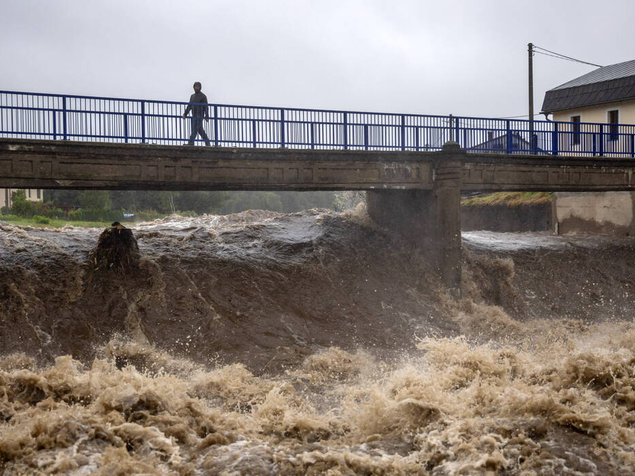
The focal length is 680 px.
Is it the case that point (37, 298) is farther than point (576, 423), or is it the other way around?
point (37, 298)

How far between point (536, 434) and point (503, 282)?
13.2 meters

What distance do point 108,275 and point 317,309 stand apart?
18.9 ft

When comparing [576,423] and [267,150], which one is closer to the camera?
[576,423]

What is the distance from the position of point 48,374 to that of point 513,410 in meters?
7.71

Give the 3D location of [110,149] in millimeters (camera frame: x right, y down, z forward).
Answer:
(-5230, -2228, 17117)

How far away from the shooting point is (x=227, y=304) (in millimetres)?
18097

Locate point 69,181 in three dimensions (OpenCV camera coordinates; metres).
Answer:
(-6.16, -1.39, 16.79)

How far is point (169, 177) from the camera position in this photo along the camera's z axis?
58.7 feet

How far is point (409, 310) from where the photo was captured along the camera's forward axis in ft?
64.9

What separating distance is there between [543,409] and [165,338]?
9.31m

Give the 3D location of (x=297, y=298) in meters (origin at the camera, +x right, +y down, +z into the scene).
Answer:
(-0.56, 1.71, 19.20)

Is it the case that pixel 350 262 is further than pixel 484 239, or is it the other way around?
pixel 484 239

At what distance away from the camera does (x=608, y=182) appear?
2434cm

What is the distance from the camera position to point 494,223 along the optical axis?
127 ft

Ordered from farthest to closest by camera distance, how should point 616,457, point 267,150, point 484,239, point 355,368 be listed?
point 484,239, point 267,150, point 355,368, point 616,457

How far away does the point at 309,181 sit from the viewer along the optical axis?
19594 millimetres

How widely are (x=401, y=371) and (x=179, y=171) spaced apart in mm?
8051

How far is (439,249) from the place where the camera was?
21.1 meters

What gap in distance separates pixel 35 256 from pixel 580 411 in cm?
1453

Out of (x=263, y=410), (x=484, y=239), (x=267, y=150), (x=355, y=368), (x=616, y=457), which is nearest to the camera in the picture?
(x=616, y=457)

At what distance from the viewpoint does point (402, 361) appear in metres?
16.6

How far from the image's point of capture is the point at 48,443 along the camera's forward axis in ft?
30.2
